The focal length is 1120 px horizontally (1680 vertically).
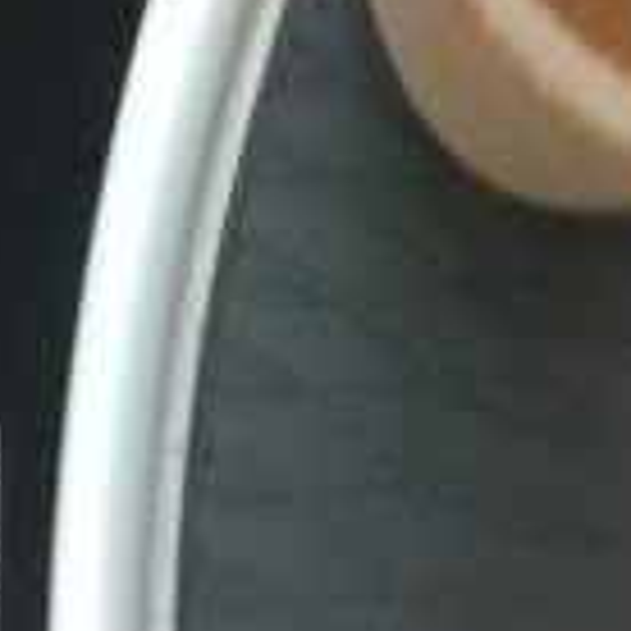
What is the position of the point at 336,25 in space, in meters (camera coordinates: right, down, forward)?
(0.003, -0.027, 0.160)

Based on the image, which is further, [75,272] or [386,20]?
[75,272]

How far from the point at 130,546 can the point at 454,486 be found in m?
0.046

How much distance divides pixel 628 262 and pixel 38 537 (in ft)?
0.747

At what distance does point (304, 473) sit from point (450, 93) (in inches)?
2.08

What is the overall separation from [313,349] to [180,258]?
0.021 metres

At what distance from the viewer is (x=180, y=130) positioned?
5.99 inches

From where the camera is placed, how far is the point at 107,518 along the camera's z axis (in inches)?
5.97

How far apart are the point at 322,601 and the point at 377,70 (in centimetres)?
5.1

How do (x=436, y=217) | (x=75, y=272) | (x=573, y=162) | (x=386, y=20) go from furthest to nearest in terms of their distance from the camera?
(x=75, y=272)
(x=436, y=217)
(x=386, y=20)
(x=573, y=162)

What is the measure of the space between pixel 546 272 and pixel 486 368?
0.012 meters

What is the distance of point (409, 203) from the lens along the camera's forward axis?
0.160 meters

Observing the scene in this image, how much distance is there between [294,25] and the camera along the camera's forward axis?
0.160 meters

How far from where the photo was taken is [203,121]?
0.505 feet

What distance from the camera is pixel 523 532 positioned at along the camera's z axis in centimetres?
15.9

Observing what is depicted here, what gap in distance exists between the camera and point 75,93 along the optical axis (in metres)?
0.345

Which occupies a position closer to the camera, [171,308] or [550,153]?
[550,153]

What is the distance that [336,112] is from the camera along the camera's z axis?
16.0 centimetres

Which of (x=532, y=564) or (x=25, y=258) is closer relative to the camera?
(x=532, y=564)

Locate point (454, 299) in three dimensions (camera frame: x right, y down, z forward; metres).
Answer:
(0.020, -0.001, 0.160)

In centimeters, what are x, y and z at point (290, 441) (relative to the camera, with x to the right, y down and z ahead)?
(-0.4, 1.2, 16.0)

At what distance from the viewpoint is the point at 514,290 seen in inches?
6.28

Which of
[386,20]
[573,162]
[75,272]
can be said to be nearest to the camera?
[573,162]
